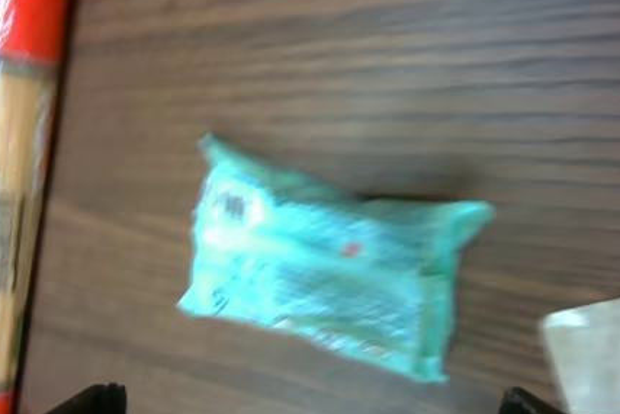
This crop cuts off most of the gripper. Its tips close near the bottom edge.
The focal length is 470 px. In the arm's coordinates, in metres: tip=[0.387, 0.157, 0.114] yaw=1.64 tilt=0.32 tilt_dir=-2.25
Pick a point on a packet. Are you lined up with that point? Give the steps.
Packet: pixel (325, 268)
Going straight down, the gripper lands at: (364, 277)
Offset right in the image ≈ -0.016 m
Offset up in the image ≈ 0.002 m
Image right, in the arm's axes = (cos(yaw), sin(yaw)) = (cos(1.64), sin(1.64)) = (-0.069, 0.998)
Image up, in the arm's axes = (-sin(yaw), cos(yaw)) = (-0.998, -0.069)
Move = offset right × image right + offset up × image up = -0.016 × (-0.069, 0.998) + 0.002 × (-0.998, -0.069) = (-0.001, -0.016) m
Goal = tip + move = (0.387, 0.157) + (-0.001, -0.016) = (0.386, 0.141) m
Length of the move = √((-0.001)² + (-0.016)²) = 0.016 m
Lined up (within 0.02 m)? 0.016 < 0.02, so yes
